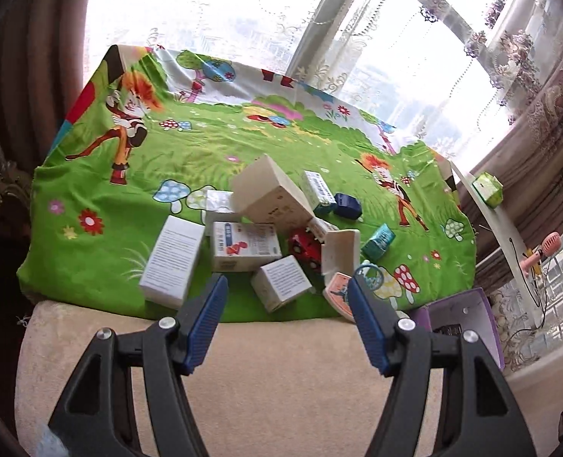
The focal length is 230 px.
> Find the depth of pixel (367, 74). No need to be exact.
The depth is 59 cm.
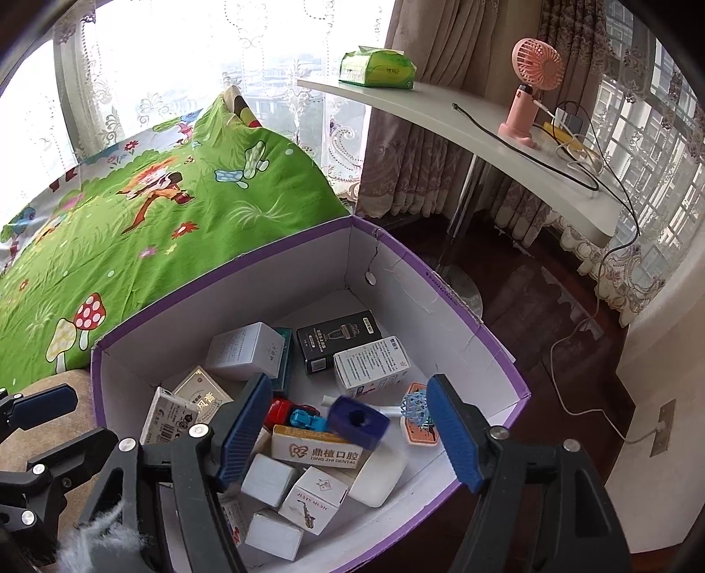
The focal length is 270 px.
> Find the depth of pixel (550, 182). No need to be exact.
The depth is 21 cm.
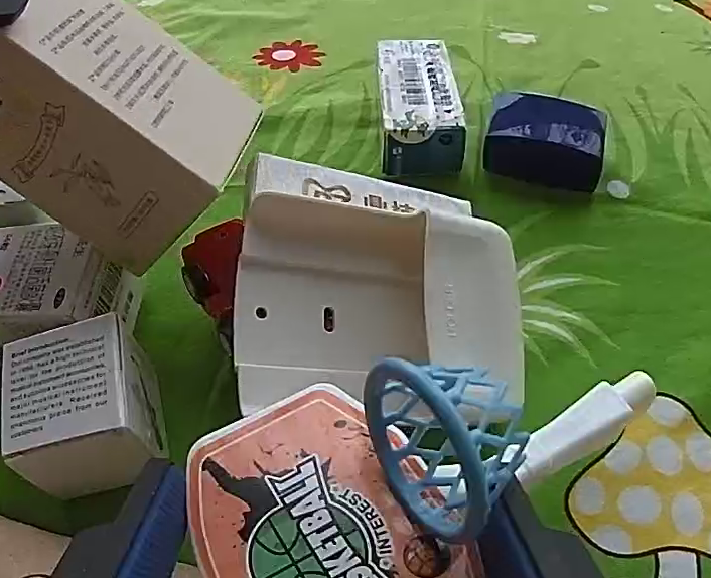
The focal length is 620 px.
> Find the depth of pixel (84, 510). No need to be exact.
The depth is 18 cm.
